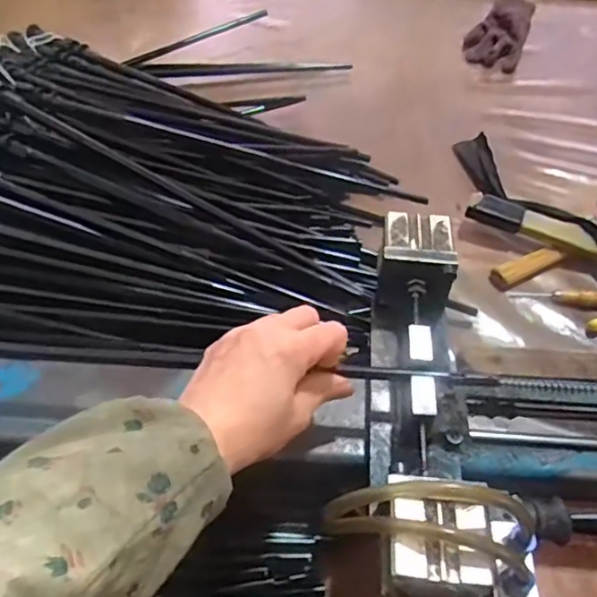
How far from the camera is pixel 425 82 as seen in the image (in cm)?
93.8

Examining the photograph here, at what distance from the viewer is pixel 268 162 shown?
2.276 feet

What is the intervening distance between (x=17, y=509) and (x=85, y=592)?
1.72 inches

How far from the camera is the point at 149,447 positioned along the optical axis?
305 mm

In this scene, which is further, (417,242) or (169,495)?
(417,242)

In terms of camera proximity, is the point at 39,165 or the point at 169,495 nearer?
the point at 169,495

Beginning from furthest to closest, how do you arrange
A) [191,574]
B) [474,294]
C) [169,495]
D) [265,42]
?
[265,42]
[474,294]
[191,574]
[169,495]

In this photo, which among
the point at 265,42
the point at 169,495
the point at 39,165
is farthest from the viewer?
the point at 265,42

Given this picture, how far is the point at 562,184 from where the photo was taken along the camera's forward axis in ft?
2.512

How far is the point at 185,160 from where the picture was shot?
2.212 ft

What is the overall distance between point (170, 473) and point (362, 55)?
0.848m

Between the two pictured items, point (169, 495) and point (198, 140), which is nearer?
point (169, 495)

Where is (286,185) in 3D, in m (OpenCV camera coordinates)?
(-0.013, -0.125, 0.684)

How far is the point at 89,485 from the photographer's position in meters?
0.274

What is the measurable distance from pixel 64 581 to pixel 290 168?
52.6 centimetres

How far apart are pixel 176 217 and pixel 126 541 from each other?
34.7 cm

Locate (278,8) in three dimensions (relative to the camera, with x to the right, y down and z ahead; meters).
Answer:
(-0.033, -0.484, 1.023)

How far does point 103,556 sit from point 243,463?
10.3 cm

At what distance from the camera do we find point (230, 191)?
659mm

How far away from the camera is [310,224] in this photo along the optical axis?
0.658 metres

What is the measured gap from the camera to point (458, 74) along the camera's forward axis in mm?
942

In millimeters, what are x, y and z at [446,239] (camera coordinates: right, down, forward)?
(114, -46, 475)

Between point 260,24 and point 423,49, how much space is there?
26.7 centimetres
